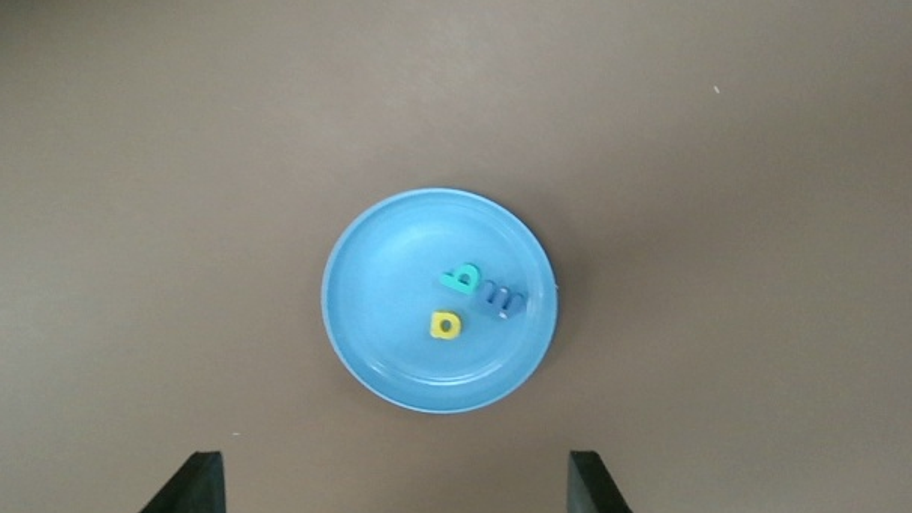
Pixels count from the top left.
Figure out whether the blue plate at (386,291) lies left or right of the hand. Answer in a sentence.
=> In this image, the blue plate sits on the gripper's left.
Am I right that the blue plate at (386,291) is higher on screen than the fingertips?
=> Yes.
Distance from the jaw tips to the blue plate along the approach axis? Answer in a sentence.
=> Measured along the approach axis, the fingertips are short of the blue plate by 35.0 centimetres.
